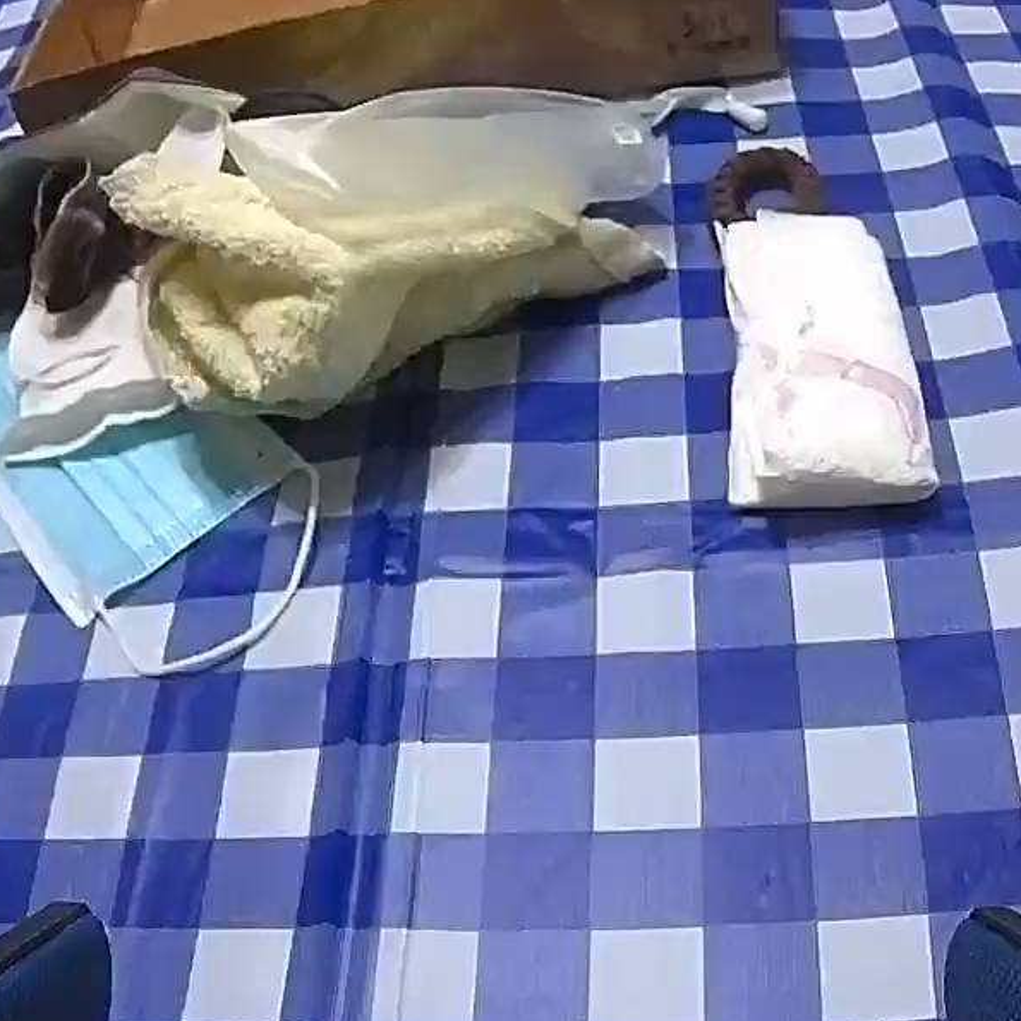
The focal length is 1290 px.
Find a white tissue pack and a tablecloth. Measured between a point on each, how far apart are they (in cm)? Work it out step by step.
White tissue pack: pixel (821, 378), depth ≈ 38.0 cm
Tablecloth: pixel (613, 757), depth ≈ 33.9 cm
Offset across the image ≈ 12.8 cm
Depth offset = 38.0 - 33.9 = 4.1 cm
Total distance = √(offset across the image² + depth offset²) = √(12.8² + 4.1²) = 13.4 cm
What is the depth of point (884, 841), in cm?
31.2
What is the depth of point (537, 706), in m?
0.352
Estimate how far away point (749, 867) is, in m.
0.314
